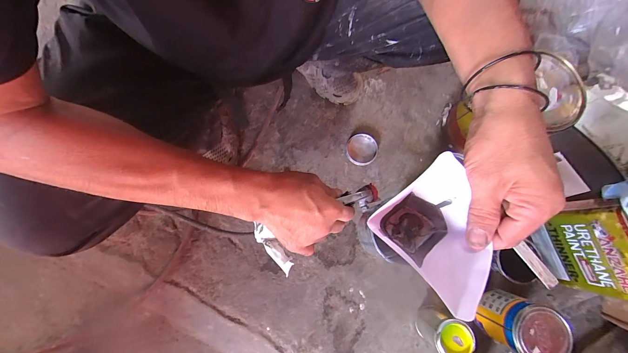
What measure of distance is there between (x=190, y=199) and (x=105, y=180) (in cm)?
7.4

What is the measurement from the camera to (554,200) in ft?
0.719

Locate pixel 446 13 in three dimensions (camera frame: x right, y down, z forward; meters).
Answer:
(0.134, -0.165, 0.276)

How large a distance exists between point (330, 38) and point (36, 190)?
40.2cm

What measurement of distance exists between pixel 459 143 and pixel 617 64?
1.390 feet

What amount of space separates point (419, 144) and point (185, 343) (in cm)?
74.8

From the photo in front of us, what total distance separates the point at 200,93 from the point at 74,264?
0.560 meters

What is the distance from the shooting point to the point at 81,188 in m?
0.247

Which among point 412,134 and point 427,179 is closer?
point 427,179

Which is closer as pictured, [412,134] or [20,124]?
[20,124]

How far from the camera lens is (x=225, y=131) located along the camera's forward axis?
63.6 cm

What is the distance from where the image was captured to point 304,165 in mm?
675

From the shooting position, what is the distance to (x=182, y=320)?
63.8 cm

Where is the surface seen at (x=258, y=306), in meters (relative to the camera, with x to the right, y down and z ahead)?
(-0.124, 0.295, 0.615)

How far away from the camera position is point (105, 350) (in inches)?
25.03

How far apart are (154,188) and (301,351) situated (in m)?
0.520

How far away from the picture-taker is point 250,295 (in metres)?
0.616

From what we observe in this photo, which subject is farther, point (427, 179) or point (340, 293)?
point (340, 293)

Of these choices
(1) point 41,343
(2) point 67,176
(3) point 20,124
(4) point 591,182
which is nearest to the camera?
(3) point 20,124

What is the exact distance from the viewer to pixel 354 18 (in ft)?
1.277

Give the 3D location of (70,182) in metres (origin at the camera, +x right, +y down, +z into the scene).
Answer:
(-0.216, 0.006, 0.241)

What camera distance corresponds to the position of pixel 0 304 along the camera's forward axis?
25.29 inches

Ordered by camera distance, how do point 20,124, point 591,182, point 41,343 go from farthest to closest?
1. point 41,343
2. point 591,182
3. point 20,124
